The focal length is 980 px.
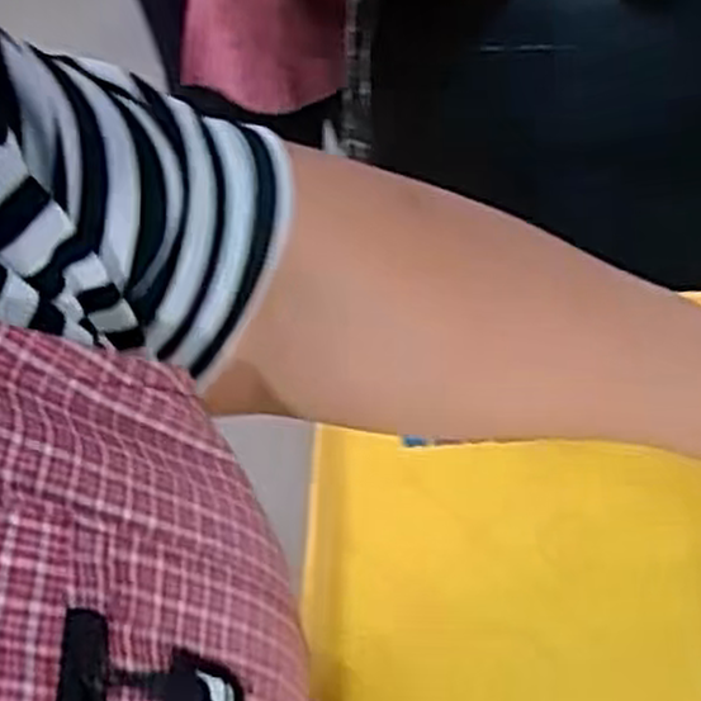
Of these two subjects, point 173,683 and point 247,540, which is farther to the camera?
point 247,540

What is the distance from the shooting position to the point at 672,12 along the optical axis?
0.625 metres

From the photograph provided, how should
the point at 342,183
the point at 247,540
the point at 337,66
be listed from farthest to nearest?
the point at 337,66 → the point at 342,183 → the point at 247,540

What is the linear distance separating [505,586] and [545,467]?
0.194 ft

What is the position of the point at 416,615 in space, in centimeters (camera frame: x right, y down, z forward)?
(3.2, 12.4, 47.0)

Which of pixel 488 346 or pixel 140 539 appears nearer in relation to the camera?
pixel 140 539

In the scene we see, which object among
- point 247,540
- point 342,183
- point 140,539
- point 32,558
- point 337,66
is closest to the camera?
point 32,558

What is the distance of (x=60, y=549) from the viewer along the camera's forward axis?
22.6 cm

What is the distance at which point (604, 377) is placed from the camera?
386mm

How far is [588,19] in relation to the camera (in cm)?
64.3

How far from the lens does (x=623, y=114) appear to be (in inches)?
24.67

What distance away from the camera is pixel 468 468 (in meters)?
0.489

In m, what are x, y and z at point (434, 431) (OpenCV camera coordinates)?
(0.035, 0.033, 0.404)

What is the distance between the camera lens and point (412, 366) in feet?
1.243

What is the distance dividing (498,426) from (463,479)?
93 millimetres

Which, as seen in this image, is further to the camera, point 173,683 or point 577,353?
point 577,353

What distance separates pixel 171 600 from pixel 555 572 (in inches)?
10.11

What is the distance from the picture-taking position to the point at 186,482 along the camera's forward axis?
10.66 inches

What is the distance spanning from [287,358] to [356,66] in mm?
344

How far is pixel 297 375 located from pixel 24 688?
17.9 centimetres

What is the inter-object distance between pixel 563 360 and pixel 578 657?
0.491ft

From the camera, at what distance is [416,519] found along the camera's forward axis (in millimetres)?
482

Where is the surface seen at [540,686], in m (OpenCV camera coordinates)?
(0.086, 0.150, 0.448)
